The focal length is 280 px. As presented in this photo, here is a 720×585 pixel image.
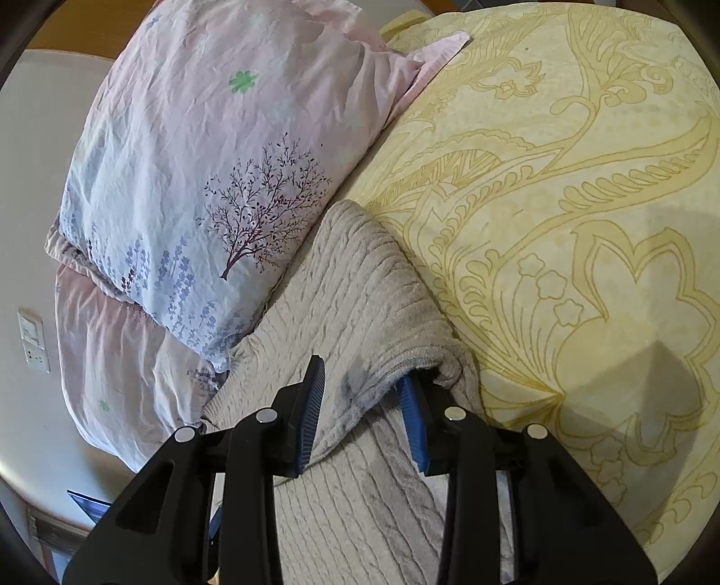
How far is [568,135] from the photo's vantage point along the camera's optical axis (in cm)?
9.4

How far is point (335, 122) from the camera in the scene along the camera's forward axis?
0.195 meters

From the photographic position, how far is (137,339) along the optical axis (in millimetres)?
302

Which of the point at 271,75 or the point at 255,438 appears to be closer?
the point at 255,438

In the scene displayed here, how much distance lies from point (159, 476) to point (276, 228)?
0.217 m

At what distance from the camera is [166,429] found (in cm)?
35.5

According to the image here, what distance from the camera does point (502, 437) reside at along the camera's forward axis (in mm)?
69

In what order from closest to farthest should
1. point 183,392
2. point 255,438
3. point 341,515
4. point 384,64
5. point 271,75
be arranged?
point 255,438 → point 341,515 → point 271,75 → point 384,64 → point 183,392

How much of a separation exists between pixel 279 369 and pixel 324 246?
112 millimetres

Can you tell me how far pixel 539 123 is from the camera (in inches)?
4.27

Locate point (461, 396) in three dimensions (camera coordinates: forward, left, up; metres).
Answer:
(0.100, -0.041, -0.041)

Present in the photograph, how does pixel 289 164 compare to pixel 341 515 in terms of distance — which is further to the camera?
pixel 289 164

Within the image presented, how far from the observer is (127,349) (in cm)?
29.3

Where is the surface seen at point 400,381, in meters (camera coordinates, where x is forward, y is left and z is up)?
(0.106, -0.016, -0.035)

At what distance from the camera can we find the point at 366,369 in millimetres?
127

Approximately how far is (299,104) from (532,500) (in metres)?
0.261

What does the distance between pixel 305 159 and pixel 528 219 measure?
0.173m
